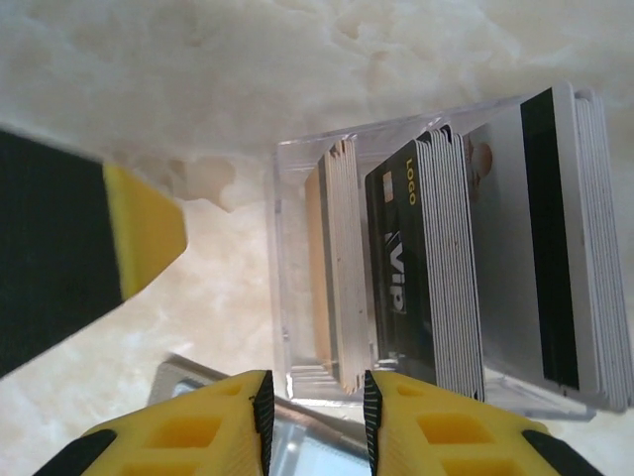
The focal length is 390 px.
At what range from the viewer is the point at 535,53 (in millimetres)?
183

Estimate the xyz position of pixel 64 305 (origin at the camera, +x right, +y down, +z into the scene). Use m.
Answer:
(-0.058, 0.015, 0.088)

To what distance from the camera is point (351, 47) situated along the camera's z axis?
0.200m

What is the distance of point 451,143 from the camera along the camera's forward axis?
121 mm

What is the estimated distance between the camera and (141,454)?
5.8cm

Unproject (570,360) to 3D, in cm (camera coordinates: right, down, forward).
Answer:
(7.1, 3.3, 10.8)

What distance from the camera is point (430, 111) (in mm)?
191

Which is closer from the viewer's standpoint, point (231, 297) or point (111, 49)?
point (231, 297)

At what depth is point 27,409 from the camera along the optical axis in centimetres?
22.3

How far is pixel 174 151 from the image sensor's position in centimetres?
21.5

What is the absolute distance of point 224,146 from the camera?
8.24 inches

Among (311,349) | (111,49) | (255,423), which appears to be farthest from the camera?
(111,49)

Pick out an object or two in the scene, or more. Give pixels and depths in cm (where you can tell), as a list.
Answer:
- clear tray (280, 248)
- cards (446, 268): 11.9 cm

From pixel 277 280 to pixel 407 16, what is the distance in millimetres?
149

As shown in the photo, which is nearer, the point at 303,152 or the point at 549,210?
the point at 549,210

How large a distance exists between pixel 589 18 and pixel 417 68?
0.080 meters

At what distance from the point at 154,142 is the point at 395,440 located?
0.206 metres
